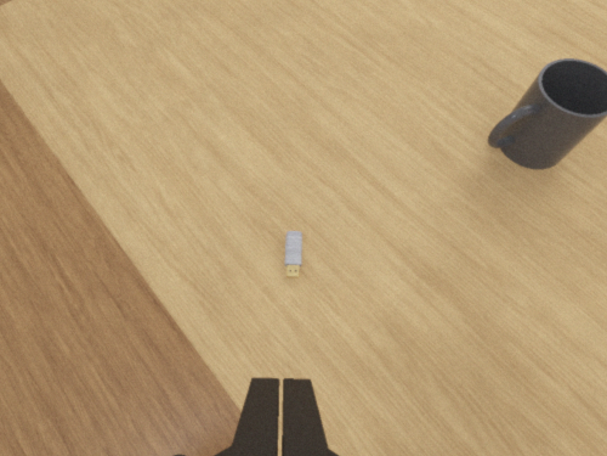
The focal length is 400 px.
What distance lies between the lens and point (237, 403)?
1.142 ft

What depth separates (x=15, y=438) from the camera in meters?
0.975

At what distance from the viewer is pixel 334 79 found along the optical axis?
0.515m

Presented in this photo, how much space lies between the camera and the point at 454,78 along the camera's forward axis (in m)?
0.522

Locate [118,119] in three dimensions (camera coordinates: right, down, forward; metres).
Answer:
(-0.224, -0.130, 0.478)

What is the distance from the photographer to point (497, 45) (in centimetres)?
54.8

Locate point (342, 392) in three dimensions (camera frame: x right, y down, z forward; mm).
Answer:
(34, 145, 356)

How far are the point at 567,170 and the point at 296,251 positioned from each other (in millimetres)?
313

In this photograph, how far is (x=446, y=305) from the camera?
0.394m

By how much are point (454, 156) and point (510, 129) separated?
0.197ft

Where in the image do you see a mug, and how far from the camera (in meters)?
[551,122], 0.408 meters

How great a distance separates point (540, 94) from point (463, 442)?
323 mm

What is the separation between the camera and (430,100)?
50.5cm

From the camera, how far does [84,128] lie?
1.546 ft

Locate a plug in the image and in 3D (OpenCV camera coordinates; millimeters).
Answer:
(293,253), at (-11, 26, 401)
